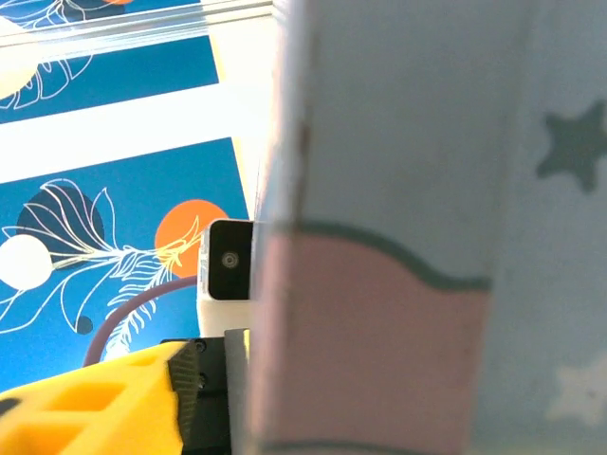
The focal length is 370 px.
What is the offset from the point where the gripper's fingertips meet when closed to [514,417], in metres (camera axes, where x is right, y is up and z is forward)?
(0.032, 0.004, -0.035)

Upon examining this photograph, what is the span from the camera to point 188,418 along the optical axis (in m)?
0.088

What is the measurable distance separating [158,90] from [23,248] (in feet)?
1.307

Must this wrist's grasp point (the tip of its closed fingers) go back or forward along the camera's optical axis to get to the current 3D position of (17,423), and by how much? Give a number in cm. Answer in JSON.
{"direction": "back", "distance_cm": 3.6}

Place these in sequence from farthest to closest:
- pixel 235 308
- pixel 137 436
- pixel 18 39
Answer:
pixel 18 39, pixel 235 308, pixel 137 436

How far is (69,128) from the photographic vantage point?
2.332 ft

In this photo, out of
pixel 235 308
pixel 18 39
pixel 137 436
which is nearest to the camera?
pixel 137 436

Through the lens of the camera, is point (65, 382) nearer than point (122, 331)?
Yes

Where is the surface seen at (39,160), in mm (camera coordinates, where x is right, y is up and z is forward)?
(-500, 125, 705)

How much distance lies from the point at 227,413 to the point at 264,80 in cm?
70.1

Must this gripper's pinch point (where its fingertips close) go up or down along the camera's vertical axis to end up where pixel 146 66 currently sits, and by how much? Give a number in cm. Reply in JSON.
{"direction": "up", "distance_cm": 34.8}

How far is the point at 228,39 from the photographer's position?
0.742m

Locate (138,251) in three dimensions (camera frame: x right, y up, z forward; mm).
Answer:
(-314, -50, 720)

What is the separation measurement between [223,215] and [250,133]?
0.174m

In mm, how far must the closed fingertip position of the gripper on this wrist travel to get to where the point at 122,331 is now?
735

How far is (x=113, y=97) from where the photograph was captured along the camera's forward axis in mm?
719

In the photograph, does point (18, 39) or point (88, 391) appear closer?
point (88, 391)

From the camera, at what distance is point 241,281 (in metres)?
0.191

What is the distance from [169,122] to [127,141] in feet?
0.290

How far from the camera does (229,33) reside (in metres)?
0.742

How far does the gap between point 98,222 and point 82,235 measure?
0.038 metres

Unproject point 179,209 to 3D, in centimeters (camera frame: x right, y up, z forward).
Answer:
(-23.7, 3.2, 72.8)

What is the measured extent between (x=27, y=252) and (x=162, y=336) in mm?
300

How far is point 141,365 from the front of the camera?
76 millimetres

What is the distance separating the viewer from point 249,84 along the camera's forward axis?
0.744 m

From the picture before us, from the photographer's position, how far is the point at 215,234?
190mm

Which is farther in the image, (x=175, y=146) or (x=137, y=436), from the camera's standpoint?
(x=175, y=146)
